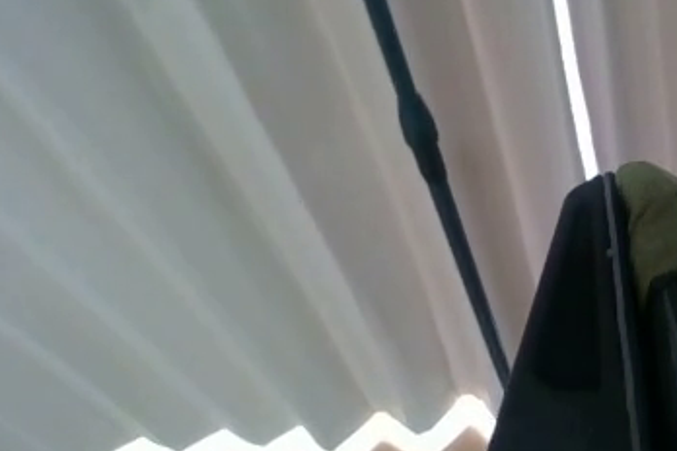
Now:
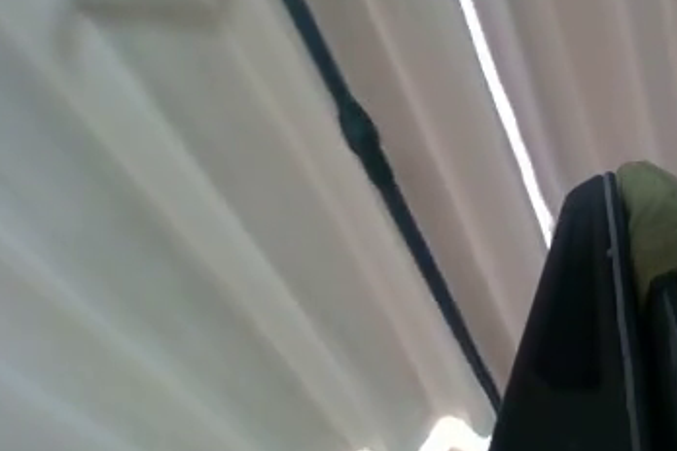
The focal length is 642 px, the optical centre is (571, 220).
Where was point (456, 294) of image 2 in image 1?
[497, 283]
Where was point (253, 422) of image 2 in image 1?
[280, 363]
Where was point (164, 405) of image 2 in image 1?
[199, 330]
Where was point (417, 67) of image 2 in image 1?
[497, 52]
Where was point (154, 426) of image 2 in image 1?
[188, 347]
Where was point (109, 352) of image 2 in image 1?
[154, 274]
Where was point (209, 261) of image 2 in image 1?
[259, 207]
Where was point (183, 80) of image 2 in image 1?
[255, 29]
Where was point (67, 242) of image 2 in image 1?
[126, 165]
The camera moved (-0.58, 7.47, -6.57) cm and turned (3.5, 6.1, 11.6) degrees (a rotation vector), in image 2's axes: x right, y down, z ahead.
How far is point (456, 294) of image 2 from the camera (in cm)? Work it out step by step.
Same point in image 1: (497, 283)
Lens distortion: small
Corrected for the turn = (497, 283) rotated by (-3.5, -6.1, -11.6) degrees = (445, 345)
Disparity in y = 345 - 294 = 51 px
Pixels from centre = 345 - 220 = 125 px
Depth = (focal length * move down - pixels from centre * move ahead) / disparity = (642 * 7.47 - 125 * (-6.57)) / 51 = (4795.74 - (-821.25)) / 51 = 5616.99 / 51 = 110.1 cm
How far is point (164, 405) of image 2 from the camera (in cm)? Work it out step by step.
Same point in image 1: (199, 330)
Lens distortion: small
Corrected for the turn = (199, 330) rotated by (-3.5, -6.1, -11.6) degrees = (132, 467)
Disparity in y = 467 - 405 = 62 px
Pixels from centre = 467 - 220 = 247 px
Depth = (focal length * move down - pixels from centre * move ahead) / disparity = (642 * 7.47 - 247 * (-6.57)) / 62 = (4795.74 - (-1622.79)) / 62 = 6418.53 / 62 = 103.5 cm
